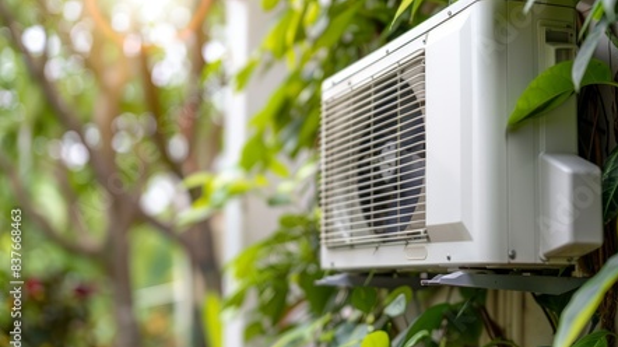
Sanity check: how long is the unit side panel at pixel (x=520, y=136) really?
around 0.51 meters

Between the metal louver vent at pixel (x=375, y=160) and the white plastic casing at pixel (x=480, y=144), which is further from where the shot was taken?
the metal louver vent

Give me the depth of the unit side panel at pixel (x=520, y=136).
around 2.62 meters

